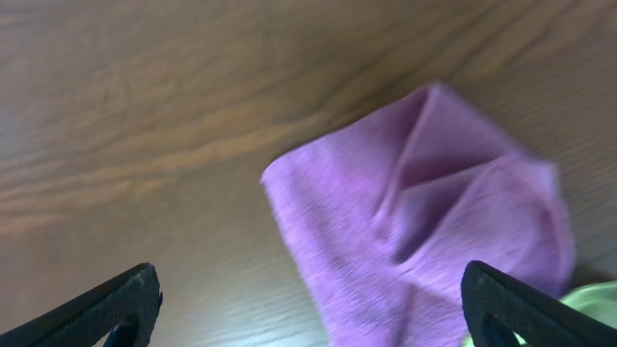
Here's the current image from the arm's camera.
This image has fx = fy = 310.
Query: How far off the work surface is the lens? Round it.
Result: 0.25 m.
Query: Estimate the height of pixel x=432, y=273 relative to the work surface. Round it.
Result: 0.00 m.
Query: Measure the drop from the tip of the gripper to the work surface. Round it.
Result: 0.15 m.
